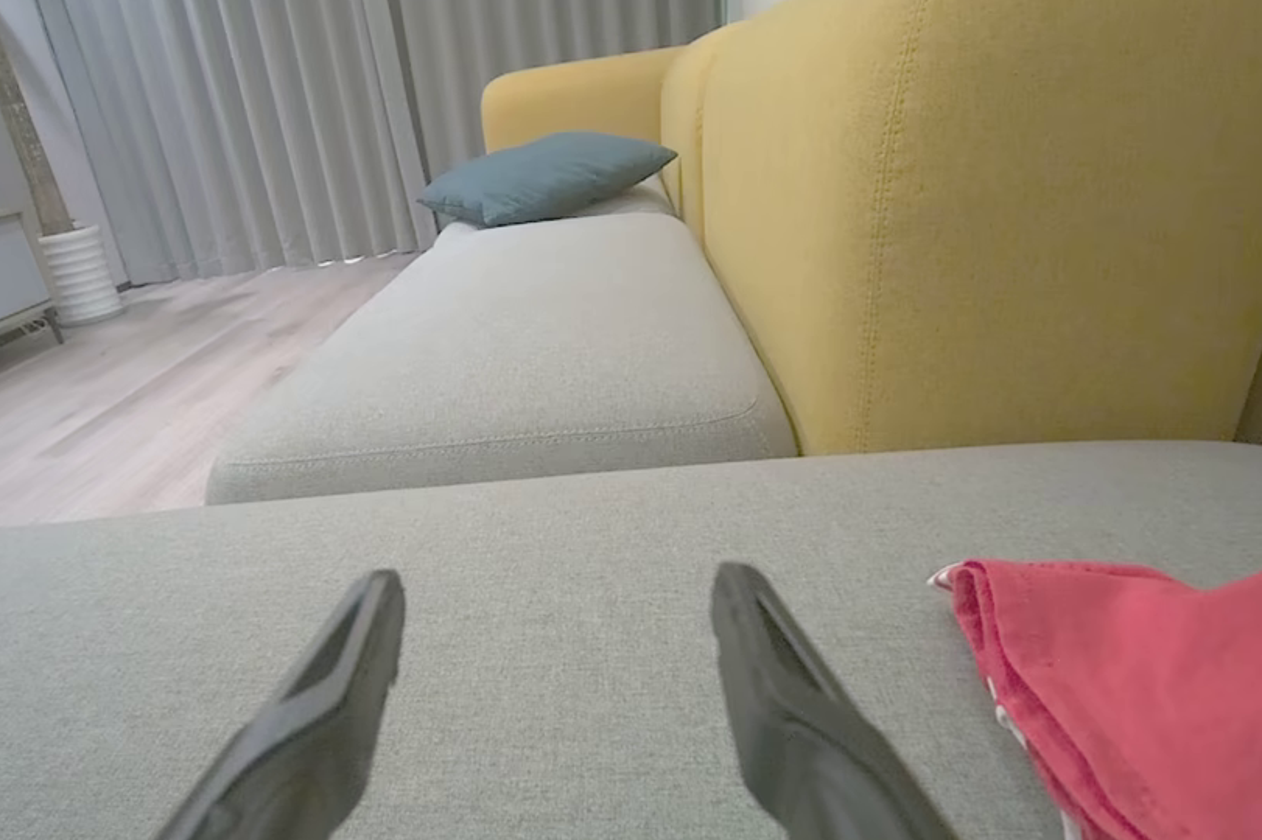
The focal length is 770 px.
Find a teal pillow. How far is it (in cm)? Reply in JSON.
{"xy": [536, 182], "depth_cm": 164.0}
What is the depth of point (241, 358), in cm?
234.8
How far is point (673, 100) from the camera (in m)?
2.039
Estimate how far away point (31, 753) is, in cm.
31.8
